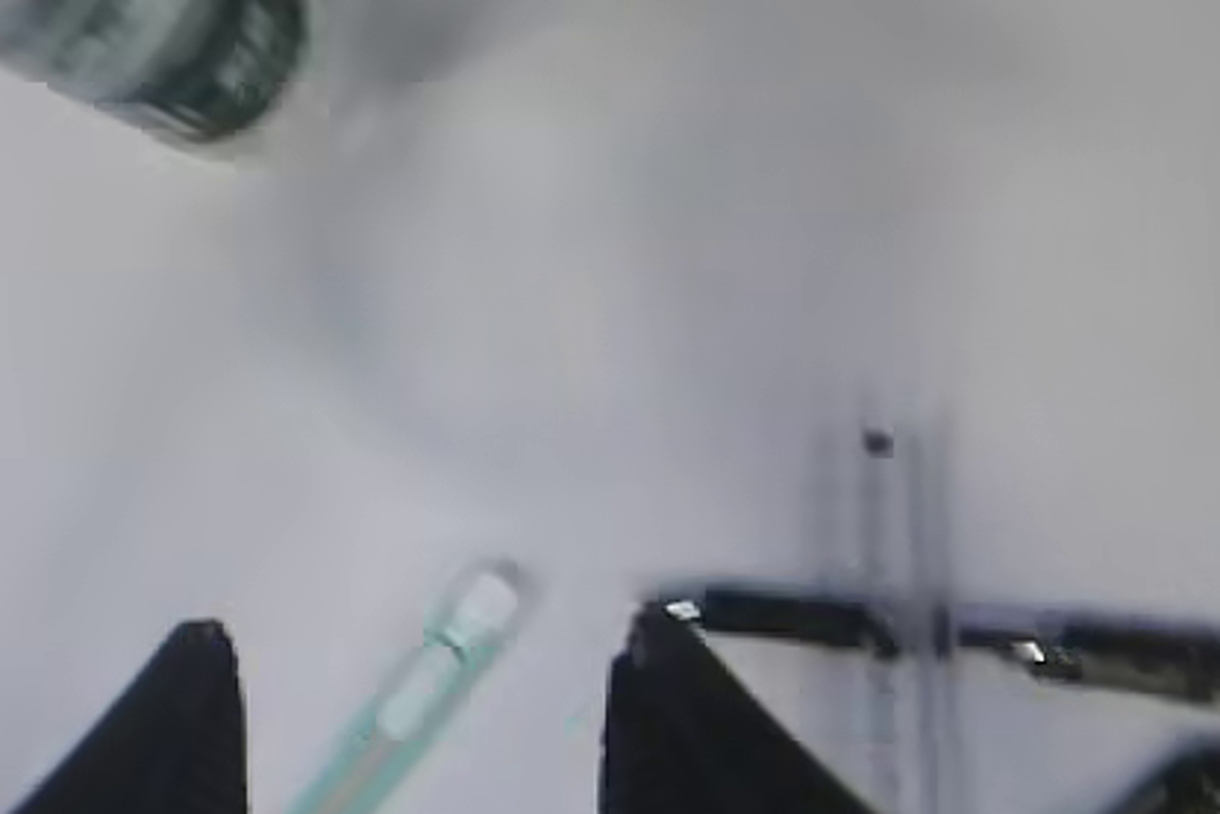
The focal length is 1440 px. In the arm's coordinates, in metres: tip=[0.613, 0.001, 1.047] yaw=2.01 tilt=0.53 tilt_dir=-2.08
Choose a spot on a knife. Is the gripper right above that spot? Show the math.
Knife: at (363, 794)
Going straight down, the gripper lands at: (728, 452)
Offset right in the picture ≈ -0.096 m
Offset up in the picture ≈ -0.093 m
Picture right, in the arm's axes = (cos(yaw), sin(yaw)) = (cos(2.01), sin(2.01)) = (-0.425, 0.905)
Picture up, in the arm's axes = (-sin(yaw), cos(yaw)) = (-0.905, -0.425)
Move = offset right * picture right + offset up * picture up = -0.096 * (-0.425, 0.905) + (-0.093) * (-0.905, -0.425) = (0.125, -0.047) m
Goal = tip + move = (0.613, 0.001) + (0.125, -0.047) = (0.738, -0.046) m
Length of the move = sqrt(0.125^2 + (-0.047)^2) = 0.134 m
Lined up (within 0.02 m)? 0.134 >= 0.02, so no
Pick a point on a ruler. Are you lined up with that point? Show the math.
Ruler: at (895, 589)
Going straight down, the gripper lands at: (728, 452)
Offset right in the picture ≈ 0.040 m
Offset up in the picture ≈ -0.033 m
Picture right, in the arm's axes = (cos(yaw), sin(yaw)) = (cos(2.01), sin(2.01)) = (-0.425, 0.905)
Picture up, in the arm's axes = (-sin(yaw), cos(yaw)) = (-0.905, -0.425)
Move = offset right * picture right + offset up * picture up = 0.040 * (-0.425, 0.905) + (-0.033) * (-0.905, -0.425) = (0.013, 0.050) m
Goal = tip + move = (0.613, 0.001) + (0.013, 0.050) = (0.626, 0.051) m
Length of the move = sqrt(0.013^2 + 0.050^2) = 0.052 m
Lined up (within 0.02 m)? 0.052 >= 0.02, so no
